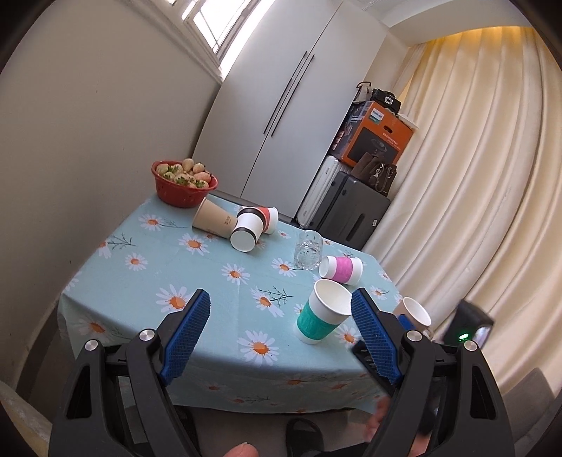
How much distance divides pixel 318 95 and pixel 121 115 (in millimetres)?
1458

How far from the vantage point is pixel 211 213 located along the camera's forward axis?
17.20 inches

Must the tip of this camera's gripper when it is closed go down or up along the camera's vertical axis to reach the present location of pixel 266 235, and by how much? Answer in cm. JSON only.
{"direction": "up", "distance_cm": 3.4}

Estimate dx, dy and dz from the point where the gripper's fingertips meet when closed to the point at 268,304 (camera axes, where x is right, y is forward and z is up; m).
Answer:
(-0.023, 0.233, -0.086)

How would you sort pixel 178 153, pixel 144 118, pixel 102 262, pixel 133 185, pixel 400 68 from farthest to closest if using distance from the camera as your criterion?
pixel 400 68
pixel 178 153
pixel 133 185
pixel 144 118
pixel 102 262

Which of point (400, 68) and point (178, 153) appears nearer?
point (178, 153)

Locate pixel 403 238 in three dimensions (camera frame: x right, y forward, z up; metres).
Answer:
(0.774, 1.240, -0.022)

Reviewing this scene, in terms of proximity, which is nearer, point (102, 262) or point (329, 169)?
point (102, 262)

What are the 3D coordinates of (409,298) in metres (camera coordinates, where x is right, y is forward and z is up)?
(0.320, 0.465, -0.161)

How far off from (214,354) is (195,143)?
5.802 feet

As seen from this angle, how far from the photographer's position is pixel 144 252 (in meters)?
0.319

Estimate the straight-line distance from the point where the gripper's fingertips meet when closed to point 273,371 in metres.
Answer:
0.198

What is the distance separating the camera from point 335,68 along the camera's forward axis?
134.2 centimetres

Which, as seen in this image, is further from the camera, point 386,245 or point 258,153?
point 258,153

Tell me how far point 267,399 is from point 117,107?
0.867m

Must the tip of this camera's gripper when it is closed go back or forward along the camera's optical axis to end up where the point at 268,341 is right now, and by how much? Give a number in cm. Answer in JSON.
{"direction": "forward", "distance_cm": 16.2}

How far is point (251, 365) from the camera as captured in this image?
24.7cm

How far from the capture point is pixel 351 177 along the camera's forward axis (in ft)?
4.517

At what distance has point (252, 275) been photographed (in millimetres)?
413

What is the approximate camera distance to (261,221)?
49.8 cm

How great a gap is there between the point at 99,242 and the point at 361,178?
1.538m

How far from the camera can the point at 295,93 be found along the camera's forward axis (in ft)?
4.718

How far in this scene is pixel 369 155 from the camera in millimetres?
1356

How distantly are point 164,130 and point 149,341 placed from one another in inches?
46.15

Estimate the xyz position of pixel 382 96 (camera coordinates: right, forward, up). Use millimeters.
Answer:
(739, 1240, 1019)

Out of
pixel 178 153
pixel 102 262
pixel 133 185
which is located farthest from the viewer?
pixel 178 153

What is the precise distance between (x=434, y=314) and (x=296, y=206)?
1.408 meters
